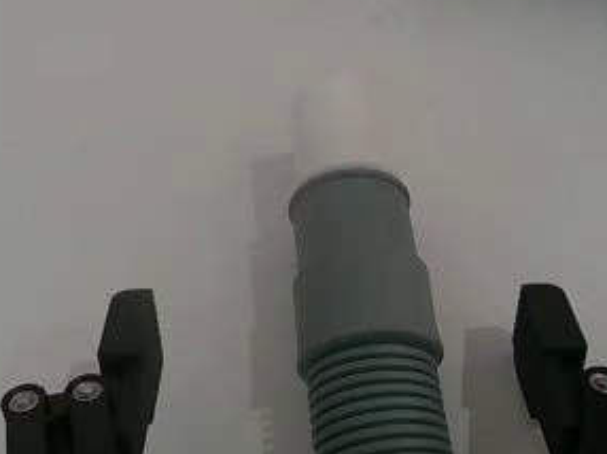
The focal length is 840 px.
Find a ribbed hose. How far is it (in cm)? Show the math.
Location: (380, 433)
Edge pixels: (312, 430), (444, 414)
Size in the image = sqrt((444 - 312)^2 + (430 - 414)^2) = 133 px
Real size: about 2.5 cm
Distance = focal length * real size / size in the image = 840 * 2.5 / 133 = 15.8 cm
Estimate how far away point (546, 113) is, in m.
0.218
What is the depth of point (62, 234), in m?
0.230
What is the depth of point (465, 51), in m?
0.235
